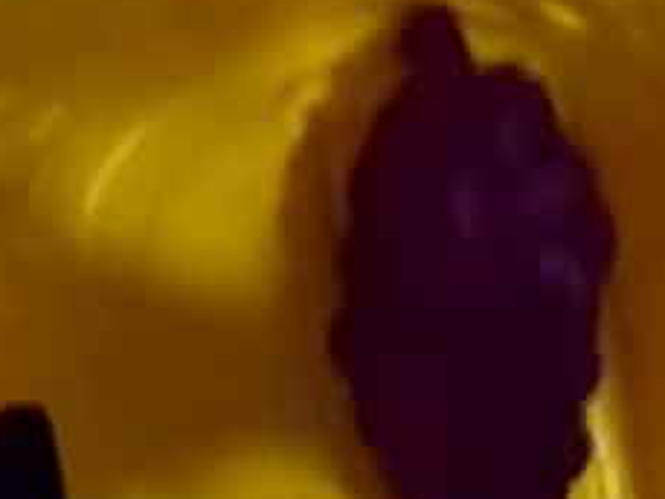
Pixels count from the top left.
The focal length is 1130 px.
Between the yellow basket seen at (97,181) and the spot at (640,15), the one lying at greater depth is the yellow basket seen at (97,181).
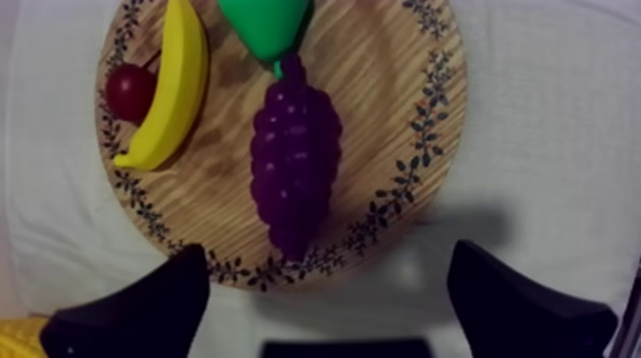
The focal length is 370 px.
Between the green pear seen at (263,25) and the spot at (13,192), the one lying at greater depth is the spot at (13,192).
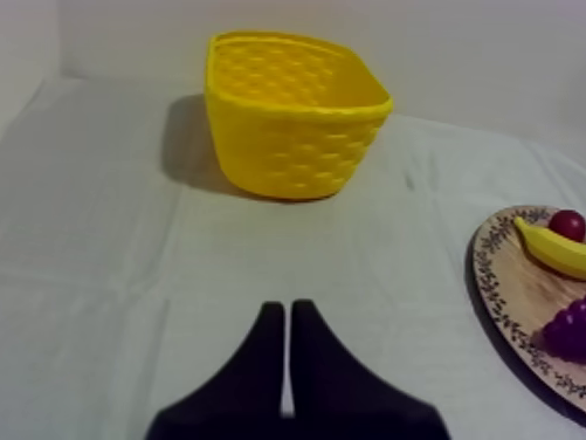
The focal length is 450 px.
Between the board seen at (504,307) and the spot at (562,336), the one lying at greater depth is the board seen at (504,307).
